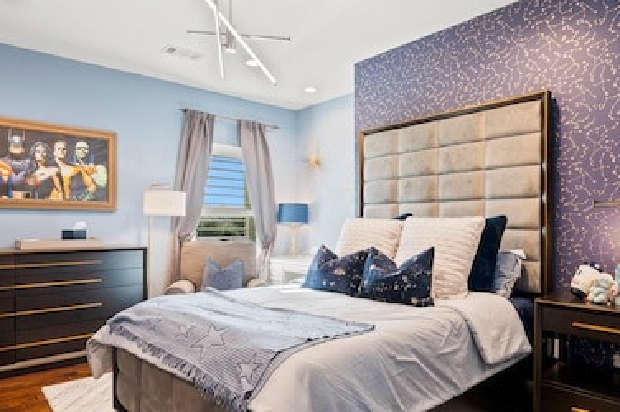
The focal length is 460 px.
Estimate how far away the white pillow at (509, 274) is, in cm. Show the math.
Endpoints: (517, 249), (506, 298)
Real size ≈ 31.5 cm
Size in the image = √((517 − 506)² + (298 − 249)²) = 50 px
Depth = focal length × real size / size in the image = 460 × 31.5 / 50 = 289.8 cm
